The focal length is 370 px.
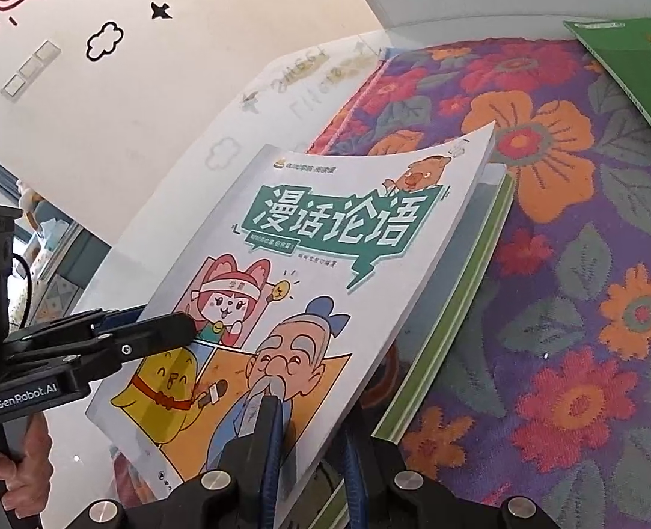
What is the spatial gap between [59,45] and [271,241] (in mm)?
1449

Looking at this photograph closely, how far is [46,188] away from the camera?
1072mm

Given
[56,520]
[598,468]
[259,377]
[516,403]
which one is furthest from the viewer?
[56,520]

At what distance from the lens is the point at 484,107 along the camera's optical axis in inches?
8.92

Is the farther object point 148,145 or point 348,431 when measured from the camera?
point 148,145

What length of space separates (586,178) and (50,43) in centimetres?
156.8

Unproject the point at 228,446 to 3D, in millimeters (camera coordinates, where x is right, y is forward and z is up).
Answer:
(-26, 88, -48)

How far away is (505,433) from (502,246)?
87mm

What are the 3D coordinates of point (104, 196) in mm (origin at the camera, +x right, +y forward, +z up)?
(-838, 1232, 286)

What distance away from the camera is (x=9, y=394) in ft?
0.357

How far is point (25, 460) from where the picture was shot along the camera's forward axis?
144 mm

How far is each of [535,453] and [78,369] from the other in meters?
0.189

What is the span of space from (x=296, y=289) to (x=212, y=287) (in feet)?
0.191

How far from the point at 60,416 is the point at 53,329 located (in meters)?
0.252

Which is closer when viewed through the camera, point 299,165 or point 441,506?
point 441,506

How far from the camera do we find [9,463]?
0.135 m

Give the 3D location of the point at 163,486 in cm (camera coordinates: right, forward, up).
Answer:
(-7.5, 13.7, -10.1)

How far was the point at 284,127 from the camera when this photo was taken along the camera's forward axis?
408 millimetres

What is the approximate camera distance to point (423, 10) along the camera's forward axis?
39.8cm

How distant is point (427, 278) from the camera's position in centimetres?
12.9

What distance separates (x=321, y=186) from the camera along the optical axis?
0.202 meters

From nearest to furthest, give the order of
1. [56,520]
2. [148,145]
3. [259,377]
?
[259,377], [56,520], [148,145]
